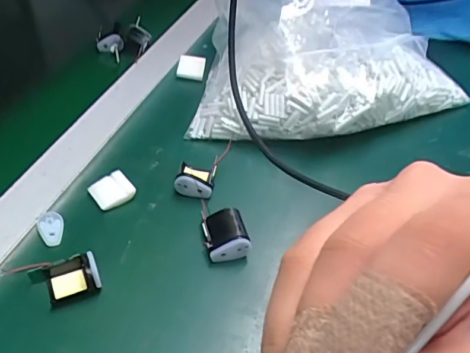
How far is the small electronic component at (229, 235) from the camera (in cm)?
39.5
